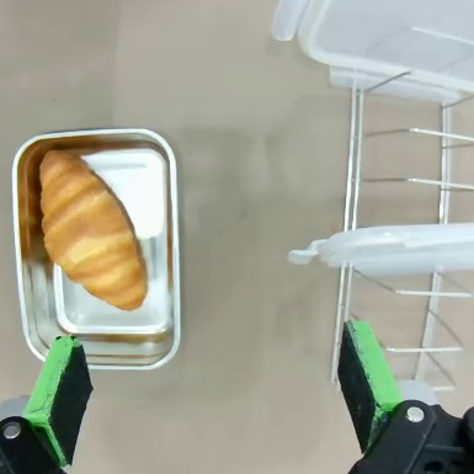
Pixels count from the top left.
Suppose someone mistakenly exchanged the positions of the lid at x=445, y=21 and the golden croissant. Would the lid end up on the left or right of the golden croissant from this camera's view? Left
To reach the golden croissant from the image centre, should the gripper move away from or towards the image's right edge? Away from
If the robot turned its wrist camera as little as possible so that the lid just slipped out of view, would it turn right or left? Left
